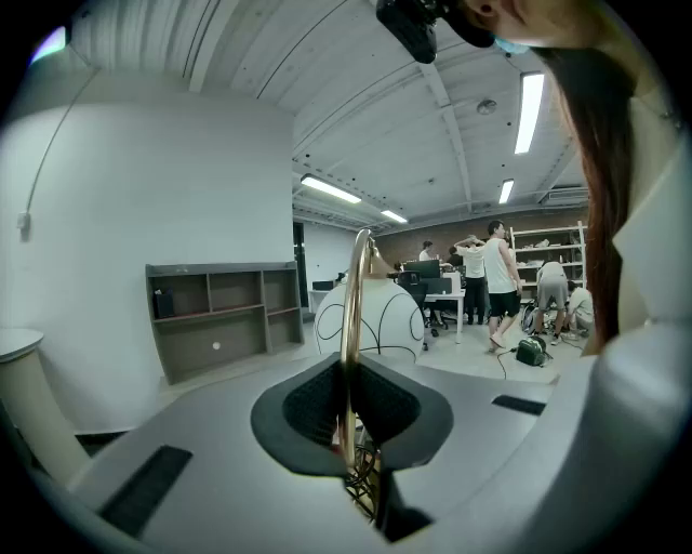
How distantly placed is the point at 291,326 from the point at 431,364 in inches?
60.28

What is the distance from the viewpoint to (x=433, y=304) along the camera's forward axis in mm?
2283

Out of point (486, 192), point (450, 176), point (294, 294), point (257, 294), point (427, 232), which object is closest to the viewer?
point (257, 294)

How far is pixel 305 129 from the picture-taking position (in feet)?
4.137

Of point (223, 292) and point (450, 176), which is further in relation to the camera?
point (450, 176)

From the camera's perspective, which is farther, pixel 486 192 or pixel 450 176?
pixel 486 192

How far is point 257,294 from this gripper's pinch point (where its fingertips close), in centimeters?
85.7

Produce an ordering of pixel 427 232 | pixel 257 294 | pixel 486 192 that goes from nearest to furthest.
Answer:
pixel 257 294 → pixel 486 192 → pixel 427 232

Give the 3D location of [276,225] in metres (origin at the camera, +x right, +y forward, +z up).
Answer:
(-0.406, 0.908, 0.306)

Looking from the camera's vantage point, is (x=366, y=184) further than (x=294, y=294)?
Yes

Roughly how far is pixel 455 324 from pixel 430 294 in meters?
1.205

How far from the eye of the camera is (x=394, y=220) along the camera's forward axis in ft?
13.925

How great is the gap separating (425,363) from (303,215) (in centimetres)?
324.7

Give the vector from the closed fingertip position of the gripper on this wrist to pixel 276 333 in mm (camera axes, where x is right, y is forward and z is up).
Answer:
(-410, 784, -285)

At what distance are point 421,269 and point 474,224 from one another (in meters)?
3.061

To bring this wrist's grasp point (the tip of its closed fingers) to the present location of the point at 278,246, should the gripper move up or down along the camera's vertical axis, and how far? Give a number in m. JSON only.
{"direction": "up", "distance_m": 0.236}

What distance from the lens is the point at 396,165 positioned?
197.1 centimetres

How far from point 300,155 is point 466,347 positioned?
3186 mm

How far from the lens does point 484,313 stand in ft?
7.919

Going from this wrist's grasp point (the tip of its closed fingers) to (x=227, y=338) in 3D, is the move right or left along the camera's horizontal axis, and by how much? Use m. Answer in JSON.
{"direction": "left", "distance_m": 0.592}

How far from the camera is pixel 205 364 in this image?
583 millimetres

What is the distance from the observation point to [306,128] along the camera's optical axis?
4.091 ft

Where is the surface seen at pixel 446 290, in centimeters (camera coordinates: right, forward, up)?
(134.6, 195.1, -18.3)

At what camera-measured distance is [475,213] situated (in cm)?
344.5

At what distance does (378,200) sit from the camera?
3.206 m

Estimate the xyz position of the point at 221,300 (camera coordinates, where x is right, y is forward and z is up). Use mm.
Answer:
(-593, 672, -114)

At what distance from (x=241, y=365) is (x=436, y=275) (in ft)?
7.400
